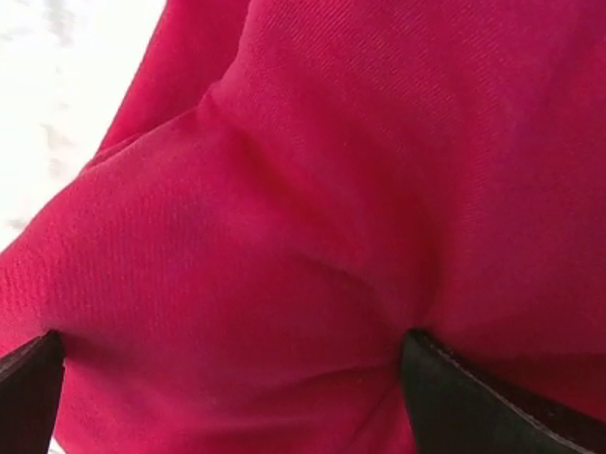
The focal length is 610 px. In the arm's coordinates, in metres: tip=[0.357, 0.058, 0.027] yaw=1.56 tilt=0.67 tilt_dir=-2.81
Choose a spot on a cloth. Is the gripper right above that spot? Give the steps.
Cloth: at (447, 115)
Where the gripper would land: (231, 355)
Error right in the picture ≈ 0.045 m
Error up in the picture ≈ 0.057 m
Picture right, in the arm's axes = (cos(yaw), sin(yaw)) = (cos(1.56), sin(1.56)) = (0.011, 1.000)
Picture up, in the arm's axes = (-sin(yaw), cos(yaw)) = (-1.000, 0.011)
Move = error right * picture right + error up * picture up = 0.045 * (0.011, 1.000) + 0.057 * (-1.000, 0.011) = (-0.057, 0.046) m
New position = tip + move = (0.357, 0.058) + (-0.057, 0.046) = (0.300, 0.104) m
Distance to move = sqrt((-0.057)^2 + 0.046^2) = 0.073 m
Lined up (within 0.02 m)? 0.073 >= 0.02, so no
